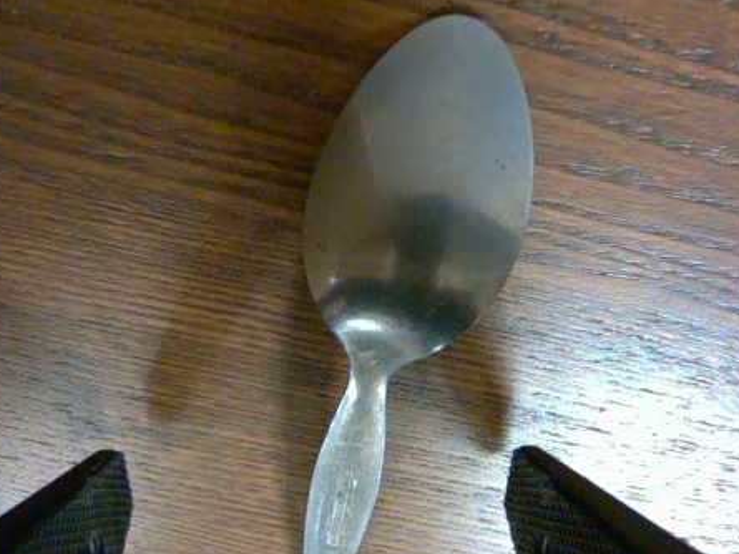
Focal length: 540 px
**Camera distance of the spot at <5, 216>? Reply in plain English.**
The camera is separated from the spot at <5, 216> by 8cm.

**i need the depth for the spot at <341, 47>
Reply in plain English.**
The depth at the spot at <341, 47> is 7cm.

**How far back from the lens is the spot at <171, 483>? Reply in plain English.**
The spot at <171, 483> lies at roughly 10cm from the camera.

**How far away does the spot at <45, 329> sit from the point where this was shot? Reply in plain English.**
As far as I can tell, the spot at <45, 329> is 9cm from the camera.

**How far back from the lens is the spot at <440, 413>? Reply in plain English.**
Measured from the camera, the spot at <440, 413> is 10cm away.

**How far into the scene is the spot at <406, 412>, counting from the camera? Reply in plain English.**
The distance between the lens and the spot at <406, 412> is 10cm.

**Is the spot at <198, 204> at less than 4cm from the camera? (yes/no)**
No

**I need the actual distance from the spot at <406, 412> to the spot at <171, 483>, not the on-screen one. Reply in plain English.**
The real-world distance between the spot at <406, 412> and the spot at <171, 483> is approximately 5cm.

